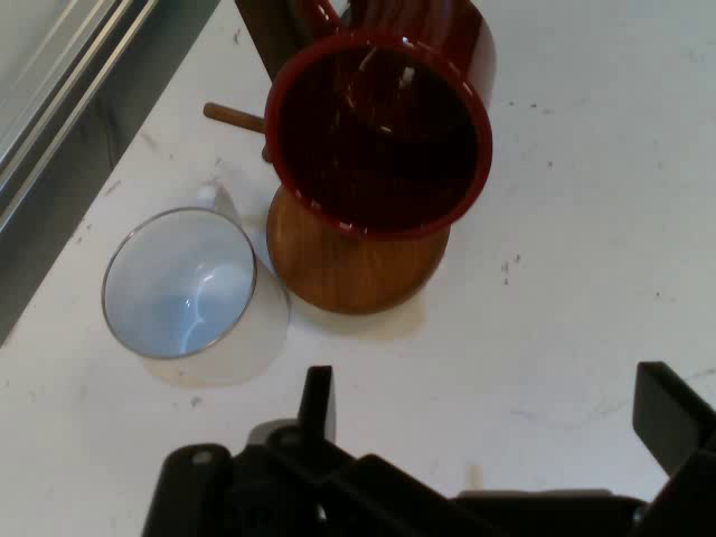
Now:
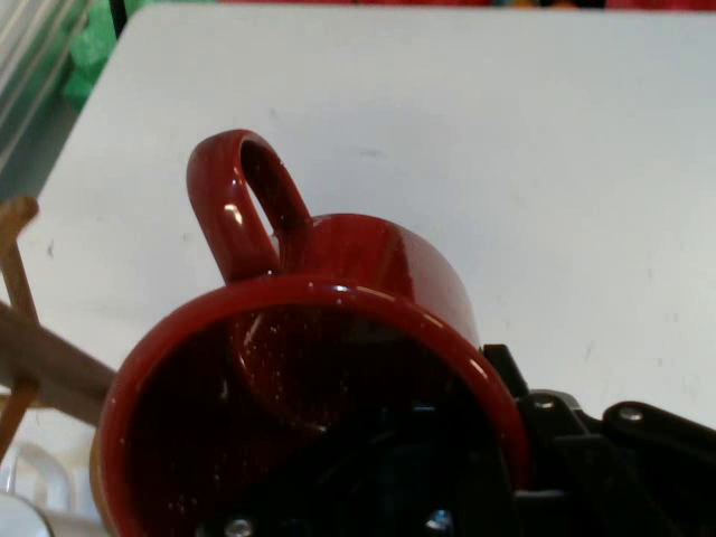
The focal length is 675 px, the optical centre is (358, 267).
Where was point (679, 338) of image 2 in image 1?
out of view
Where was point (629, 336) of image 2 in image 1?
out of view
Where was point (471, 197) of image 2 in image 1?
[645, 44]
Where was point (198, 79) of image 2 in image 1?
out of view
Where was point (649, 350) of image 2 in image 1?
out of view
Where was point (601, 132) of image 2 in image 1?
out of view
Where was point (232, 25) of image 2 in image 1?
out of view
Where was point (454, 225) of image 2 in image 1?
[624, 67]
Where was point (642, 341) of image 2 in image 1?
out of view
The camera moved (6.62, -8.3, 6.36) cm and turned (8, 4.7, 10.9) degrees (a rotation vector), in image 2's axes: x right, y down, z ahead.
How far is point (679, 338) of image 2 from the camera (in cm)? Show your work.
Same point in image 1: out of view, so can't triangulate
Depth ≈ 44.8 cm
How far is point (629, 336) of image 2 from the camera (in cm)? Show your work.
Same point in image 1: out of view, so can't triangulate
Depth ≈ 45.6 cm
